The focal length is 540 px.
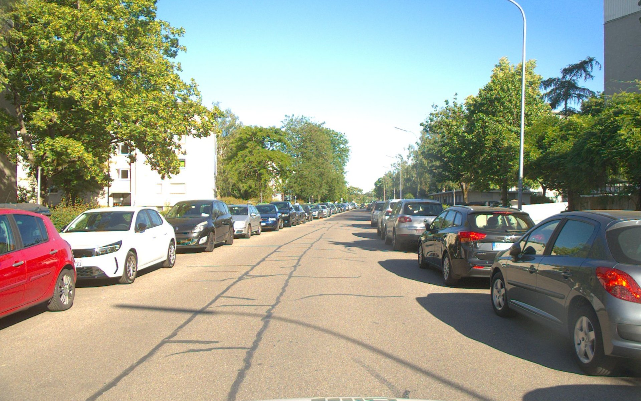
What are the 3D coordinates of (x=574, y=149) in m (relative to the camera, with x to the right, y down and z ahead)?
(8.53, -1.55, 18.47)

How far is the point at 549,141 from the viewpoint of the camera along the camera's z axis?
69.7 feet

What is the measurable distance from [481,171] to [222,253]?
1618 centimetres

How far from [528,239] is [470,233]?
2785mm

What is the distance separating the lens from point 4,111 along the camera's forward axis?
1164 inches

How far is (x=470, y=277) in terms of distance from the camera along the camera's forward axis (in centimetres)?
993

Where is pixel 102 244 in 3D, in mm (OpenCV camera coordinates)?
(-4154, 844, 10052)

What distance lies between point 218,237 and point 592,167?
12590 millimetres

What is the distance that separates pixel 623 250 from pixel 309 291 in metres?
5.55

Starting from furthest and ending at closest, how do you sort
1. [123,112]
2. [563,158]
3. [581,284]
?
[123,112]
[563,158]
[581,284]

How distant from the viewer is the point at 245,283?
10.4m

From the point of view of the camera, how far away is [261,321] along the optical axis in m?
7.05

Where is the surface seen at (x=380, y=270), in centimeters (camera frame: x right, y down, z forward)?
(127, 163, 1256)

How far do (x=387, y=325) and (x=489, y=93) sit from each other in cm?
2218

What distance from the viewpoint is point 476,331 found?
22.2ft

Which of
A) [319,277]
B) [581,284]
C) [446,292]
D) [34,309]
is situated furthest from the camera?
[319,277]

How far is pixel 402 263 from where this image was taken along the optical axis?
557 inches

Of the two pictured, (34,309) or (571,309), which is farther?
(34,309)

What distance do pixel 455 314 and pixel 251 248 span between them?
11797 mm

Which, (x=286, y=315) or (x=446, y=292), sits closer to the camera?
(x=286, y=315)

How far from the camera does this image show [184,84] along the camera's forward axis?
2862cm

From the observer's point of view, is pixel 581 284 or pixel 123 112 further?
pixel 123 112

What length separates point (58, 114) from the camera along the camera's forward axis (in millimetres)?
25629
